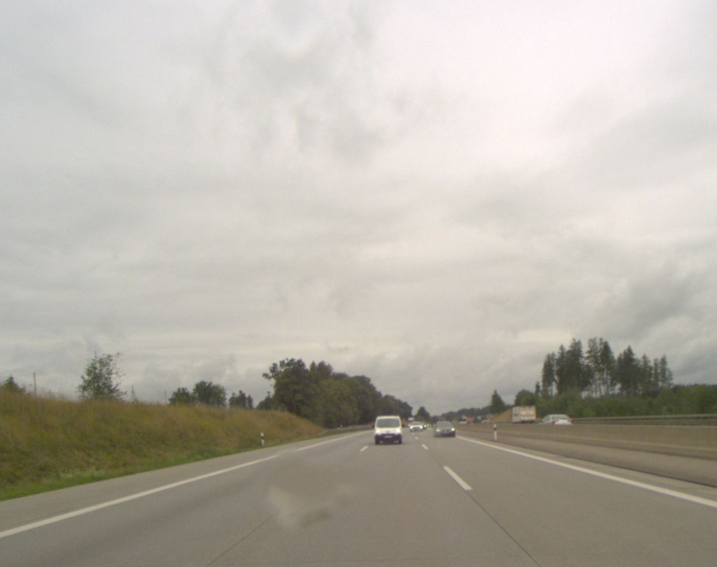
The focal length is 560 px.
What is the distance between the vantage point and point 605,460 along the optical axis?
1765cm

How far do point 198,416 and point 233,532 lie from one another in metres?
38.2

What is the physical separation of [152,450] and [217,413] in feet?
67.8

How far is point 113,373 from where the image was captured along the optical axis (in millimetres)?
81037

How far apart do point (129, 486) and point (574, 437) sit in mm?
20159

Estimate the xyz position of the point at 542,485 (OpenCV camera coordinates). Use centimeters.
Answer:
(430, 461, 1217)

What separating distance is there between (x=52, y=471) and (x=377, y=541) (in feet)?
58.5

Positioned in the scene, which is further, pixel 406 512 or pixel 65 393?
pixel 65 393

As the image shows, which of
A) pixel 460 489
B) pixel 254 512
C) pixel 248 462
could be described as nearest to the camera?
pixel 254 512

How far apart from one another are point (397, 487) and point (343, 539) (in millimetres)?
5760

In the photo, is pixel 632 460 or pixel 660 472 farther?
pixel 632 460

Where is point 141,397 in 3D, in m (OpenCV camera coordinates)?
(-14.28, 7.58, 37.55)

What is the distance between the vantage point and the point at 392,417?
123 ft

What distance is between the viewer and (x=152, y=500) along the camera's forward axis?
12.3m

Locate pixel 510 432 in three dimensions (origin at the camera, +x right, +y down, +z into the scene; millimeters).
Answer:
(11883, 11400, 41929)

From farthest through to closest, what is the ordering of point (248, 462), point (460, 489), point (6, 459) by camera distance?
point (248, 462), point (6, 459), point (460, 489)

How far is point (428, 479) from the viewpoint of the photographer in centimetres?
1462

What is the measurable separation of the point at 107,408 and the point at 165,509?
2393cm

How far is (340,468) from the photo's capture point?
18.8 meters

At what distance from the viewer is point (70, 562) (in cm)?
672

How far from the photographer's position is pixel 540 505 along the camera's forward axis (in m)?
9.46

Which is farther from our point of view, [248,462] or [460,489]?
[248,462]

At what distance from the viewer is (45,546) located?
7850 mm
